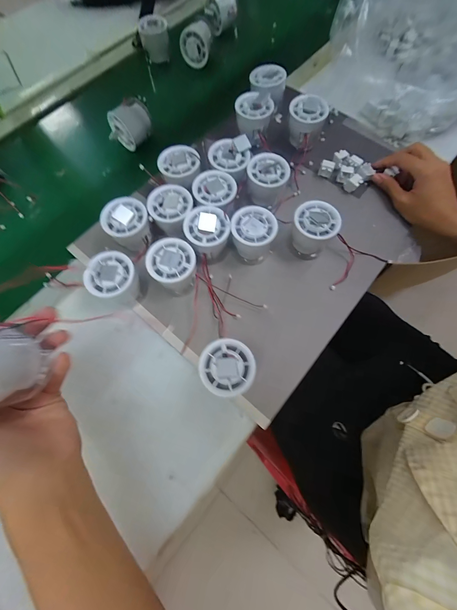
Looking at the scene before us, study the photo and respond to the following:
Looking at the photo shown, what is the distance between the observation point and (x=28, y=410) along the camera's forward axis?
188mm

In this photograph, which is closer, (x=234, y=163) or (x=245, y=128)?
(x=234, y=163)

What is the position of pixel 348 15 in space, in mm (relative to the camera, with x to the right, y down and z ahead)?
(210, -506, 430)

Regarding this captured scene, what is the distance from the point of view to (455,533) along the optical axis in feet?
0.50

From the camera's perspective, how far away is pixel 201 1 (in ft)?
1.68

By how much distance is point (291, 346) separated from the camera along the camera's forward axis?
1.019ft

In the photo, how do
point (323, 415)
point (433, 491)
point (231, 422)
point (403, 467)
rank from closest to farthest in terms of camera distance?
point (433, 491) < point (403, 467) < point (231, 422) < point (323, 415)

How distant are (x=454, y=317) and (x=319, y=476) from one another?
2.859 feet

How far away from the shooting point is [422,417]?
0.26m

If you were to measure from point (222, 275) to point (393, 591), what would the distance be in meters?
0.30

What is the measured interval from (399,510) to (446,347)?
3.438ft

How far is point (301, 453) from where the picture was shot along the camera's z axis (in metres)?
0.45

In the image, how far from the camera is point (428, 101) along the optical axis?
375mm

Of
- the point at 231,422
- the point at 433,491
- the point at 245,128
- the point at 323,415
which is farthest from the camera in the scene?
the point at 323,415

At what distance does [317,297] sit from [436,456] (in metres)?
0.20

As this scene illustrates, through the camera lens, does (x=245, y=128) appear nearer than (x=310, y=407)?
Yes

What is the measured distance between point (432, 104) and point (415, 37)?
0.631ft

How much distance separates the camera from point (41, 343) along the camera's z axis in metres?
0.18

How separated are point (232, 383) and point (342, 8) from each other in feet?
2.18

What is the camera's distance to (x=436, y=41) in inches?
17.07

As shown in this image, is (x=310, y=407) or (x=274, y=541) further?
(x=274, y=541)

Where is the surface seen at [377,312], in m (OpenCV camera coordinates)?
(0.344, 0.016, 0.568)

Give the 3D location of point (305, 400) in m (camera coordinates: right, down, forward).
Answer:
(0.148, 0.183, 0.473)
